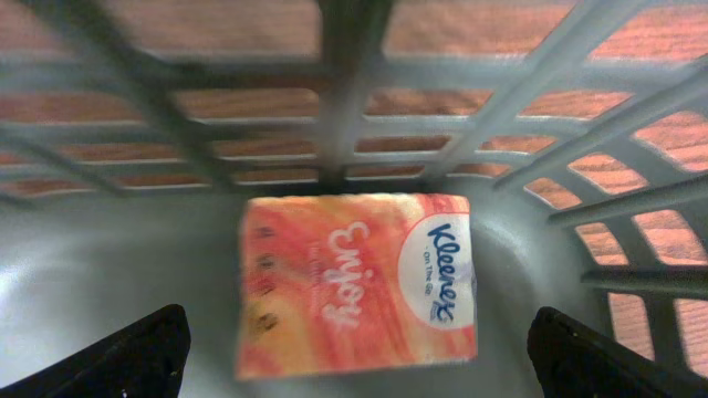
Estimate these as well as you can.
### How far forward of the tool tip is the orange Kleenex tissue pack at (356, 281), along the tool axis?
1.8 centimeters

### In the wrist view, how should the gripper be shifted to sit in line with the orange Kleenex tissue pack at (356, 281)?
0.1 centimeters right, 0.0 centimeters up

